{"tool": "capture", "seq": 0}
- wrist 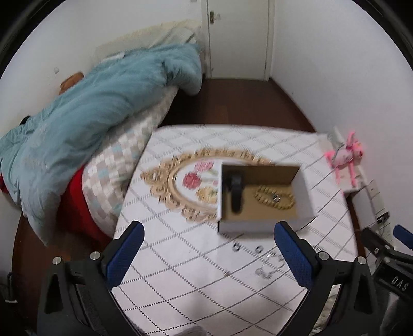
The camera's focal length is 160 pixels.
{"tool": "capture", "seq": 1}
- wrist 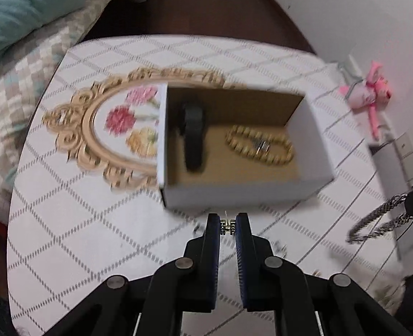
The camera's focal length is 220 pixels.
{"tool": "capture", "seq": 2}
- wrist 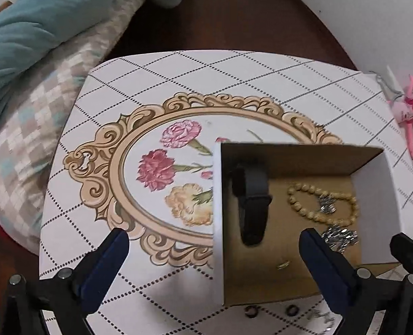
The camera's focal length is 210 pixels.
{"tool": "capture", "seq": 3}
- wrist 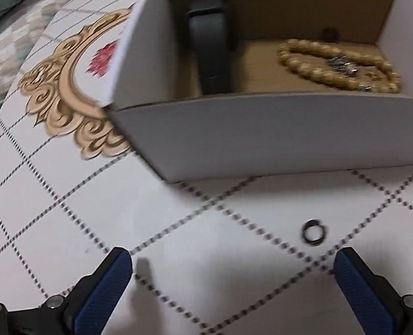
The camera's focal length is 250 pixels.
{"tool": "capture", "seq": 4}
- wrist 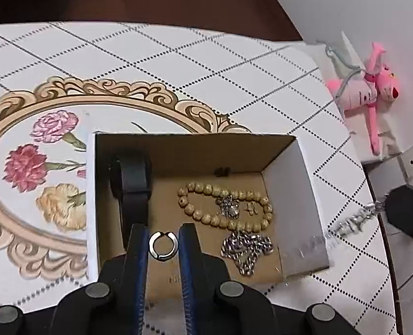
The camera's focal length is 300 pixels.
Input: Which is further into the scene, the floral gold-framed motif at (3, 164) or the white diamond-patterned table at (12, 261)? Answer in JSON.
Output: {"answer": "floral gold-framed motif"}
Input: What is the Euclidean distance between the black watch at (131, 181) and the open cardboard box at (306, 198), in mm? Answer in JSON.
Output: {"answer_mm": 148}
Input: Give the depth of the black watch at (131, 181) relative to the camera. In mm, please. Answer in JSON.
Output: {"answer_mm": 212}
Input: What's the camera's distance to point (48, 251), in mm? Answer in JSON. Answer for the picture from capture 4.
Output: {"answer_mm": 217}
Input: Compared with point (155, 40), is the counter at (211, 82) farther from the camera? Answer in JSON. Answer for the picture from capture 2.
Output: {"answer": false}
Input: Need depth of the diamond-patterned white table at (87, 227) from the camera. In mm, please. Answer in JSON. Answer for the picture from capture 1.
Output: {"answer_mm": 220}
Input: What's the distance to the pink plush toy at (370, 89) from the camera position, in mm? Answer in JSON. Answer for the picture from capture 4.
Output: {"answer_mm": 757}
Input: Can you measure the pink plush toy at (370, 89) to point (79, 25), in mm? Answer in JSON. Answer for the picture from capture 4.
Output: {"answer_mm": 776}
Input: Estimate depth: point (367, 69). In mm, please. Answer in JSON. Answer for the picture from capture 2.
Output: {"answer_mm": 744}
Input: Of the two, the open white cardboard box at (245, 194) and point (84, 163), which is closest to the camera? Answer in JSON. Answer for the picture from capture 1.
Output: {"answer": "open white cardboard box at (245, 194)"}
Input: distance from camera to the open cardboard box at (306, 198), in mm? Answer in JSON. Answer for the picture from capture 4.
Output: {"answer_mm": 250}
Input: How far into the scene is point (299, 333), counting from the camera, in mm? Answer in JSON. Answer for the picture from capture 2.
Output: {"answer_mm": 150}
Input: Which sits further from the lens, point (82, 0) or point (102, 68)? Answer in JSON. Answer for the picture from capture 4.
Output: {"answer": "point (82, 0)"}
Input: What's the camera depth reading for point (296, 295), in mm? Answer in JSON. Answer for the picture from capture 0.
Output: {"answer_mm": 199}
